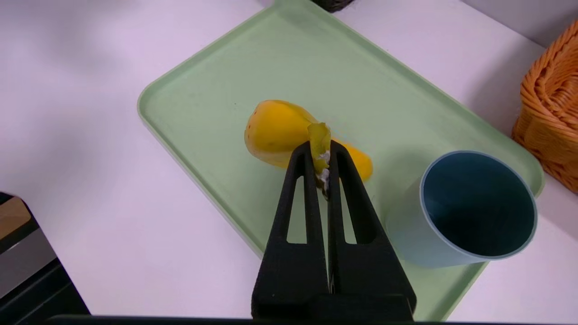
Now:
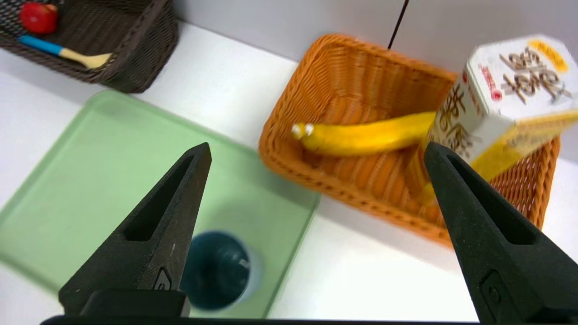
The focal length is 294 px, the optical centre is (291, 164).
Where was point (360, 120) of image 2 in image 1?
out of view
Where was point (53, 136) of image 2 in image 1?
[228, 26]
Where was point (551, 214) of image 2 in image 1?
out of view
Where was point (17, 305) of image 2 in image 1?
[149, 178]
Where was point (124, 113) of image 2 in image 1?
[309, 26]
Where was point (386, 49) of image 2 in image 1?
out of view
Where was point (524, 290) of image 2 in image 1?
on the gripper
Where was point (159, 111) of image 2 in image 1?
[351, 34]
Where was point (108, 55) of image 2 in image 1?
out of view
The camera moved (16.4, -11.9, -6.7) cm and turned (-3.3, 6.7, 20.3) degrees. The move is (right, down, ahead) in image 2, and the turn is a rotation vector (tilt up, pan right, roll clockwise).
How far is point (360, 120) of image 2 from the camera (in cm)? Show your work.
Same point in image 1: out of view, so can't triangulate
Depth by eye ≈ 41.6 cm
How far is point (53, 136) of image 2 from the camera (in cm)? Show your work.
Same point in image 1: (228, 26)
Lens distortion: small
Corrected for the turn = (228, 26) rotated by (3.3, -6.7, -20.3) degrees = (138, 38)
Parallax in y = 38 - 136 = -98 px
Pixels from centre = 38 - 164 = -126 px
Depth = (focal length × move down - pixels from centre × move ahead) / parallax = (294 × (-11.9) - (-126) × (-6.7)) / (-98) = (-3498.6 - 844.2) / (-98) = -4342.8 / (-98) = 44.3 cm
